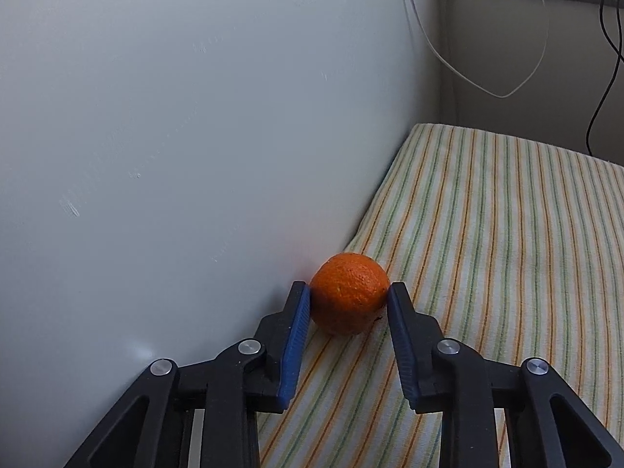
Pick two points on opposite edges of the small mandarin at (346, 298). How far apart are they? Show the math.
Real size ≈ 3.5 cm
Edges: (338, 335), (356, 253)
Size in pixels = sqrt((356 - 338)^2 + (335 - 253)^2) = 84 px
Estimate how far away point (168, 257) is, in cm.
6.6
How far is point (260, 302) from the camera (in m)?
0.11
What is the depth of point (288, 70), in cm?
9.5
